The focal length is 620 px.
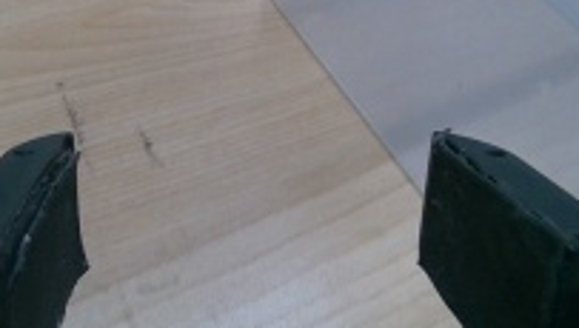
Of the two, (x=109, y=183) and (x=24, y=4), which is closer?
(x=109, y=183)

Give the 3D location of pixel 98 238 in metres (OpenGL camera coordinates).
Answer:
(-0.060, -0.023, -0.188)

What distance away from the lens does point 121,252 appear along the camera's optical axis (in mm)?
187

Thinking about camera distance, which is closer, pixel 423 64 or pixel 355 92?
pixel 423 64

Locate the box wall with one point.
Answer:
[472, 15]

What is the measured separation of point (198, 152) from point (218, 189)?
0.016 m

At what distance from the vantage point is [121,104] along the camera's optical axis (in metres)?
0.217

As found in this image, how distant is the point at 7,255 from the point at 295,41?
19.1cm

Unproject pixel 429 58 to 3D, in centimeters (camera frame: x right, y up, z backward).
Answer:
(4.2, 3.3, -20.0)

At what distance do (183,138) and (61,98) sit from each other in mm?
47

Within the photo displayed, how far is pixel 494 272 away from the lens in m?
0.089

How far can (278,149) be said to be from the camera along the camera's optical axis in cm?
21.8

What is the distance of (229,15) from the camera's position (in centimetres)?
24.9

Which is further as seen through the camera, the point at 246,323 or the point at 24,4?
the point at 24,4

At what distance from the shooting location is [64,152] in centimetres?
9.2

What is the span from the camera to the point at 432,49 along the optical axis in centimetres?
19.7

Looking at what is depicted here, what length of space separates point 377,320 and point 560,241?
0.121 m

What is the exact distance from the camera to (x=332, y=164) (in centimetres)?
21.8
